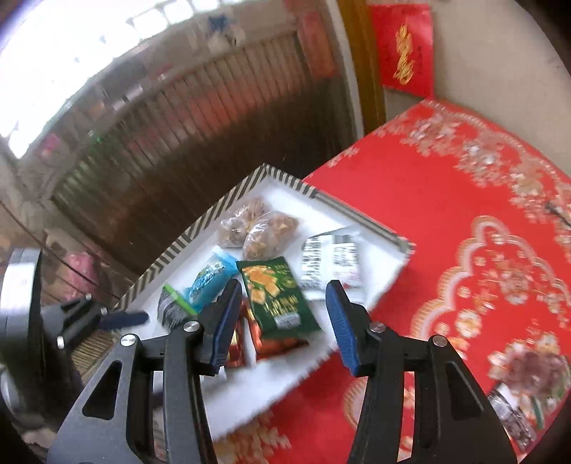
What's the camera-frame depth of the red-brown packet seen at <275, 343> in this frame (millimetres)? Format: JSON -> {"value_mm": 170}
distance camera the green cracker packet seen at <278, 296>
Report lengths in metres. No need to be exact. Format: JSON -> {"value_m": 0.19}
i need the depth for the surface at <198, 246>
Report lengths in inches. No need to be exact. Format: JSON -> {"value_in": 11}
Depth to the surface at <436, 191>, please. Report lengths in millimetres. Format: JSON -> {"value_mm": 228}
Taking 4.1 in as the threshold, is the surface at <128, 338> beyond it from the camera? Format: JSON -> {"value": false}
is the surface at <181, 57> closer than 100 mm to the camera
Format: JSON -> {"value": false}
